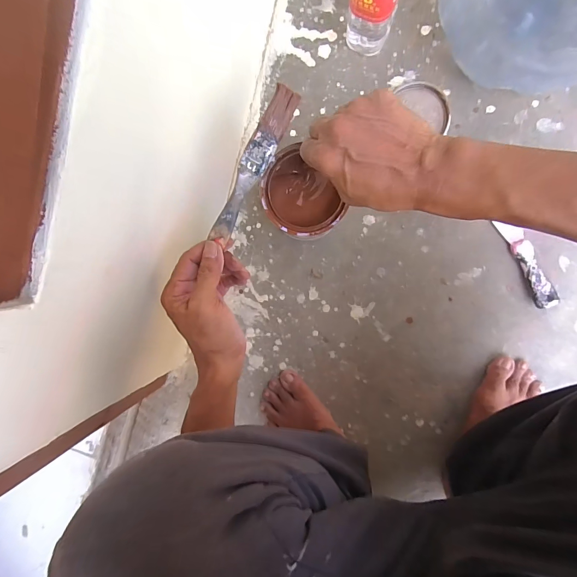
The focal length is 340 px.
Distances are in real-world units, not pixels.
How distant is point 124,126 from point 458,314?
48.1 cm

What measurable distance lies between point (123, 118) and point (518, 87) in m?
0.441

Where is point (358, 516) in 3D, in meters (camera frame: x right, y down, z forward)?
(0.064, 0.206, 0.304)

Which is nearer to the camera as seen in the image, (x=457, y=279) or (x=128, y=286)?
(x=128, y=286)

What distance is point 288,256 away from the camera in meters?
0.517

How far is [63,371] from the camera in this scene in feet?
0.929

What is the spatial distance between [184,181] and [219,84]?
0.126 m

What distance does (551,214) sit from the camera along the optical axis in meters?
0.208

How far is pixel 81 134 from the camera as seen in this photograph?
0.789ft

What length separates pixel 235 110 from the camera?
0.438 meters

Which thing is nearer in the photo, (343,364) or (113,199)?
(113,199)

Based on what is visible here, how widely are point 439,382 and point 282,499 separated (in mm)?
376

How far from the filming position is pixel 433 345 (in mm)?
510

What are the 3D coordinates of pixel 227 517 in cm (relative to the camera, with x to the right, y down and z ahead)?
(-3.4, 12.7, 18.6)

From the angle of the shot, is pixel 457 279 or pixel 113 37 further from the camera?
pixel 457 279

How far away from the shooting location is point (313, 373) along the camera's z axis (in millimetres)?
533

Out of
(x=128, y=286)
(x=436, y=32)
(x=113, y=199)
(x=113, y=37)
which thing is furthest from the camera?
(x=436, y=32)

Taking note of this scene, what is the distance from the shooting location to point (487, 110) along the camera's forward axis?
0.466 m

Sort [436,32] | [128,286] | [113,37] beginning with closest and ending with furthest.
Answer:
[113,37] → [128,286] → [436,32]

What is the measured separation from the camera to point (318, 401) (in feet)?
1.697

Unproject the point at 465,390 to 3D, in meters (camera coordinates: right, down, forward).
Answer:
(0.272, 0.157, 0.516)

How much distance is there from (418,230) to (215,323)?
0.339 metres

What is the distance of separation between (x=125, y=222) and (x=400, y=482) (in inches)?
21.87
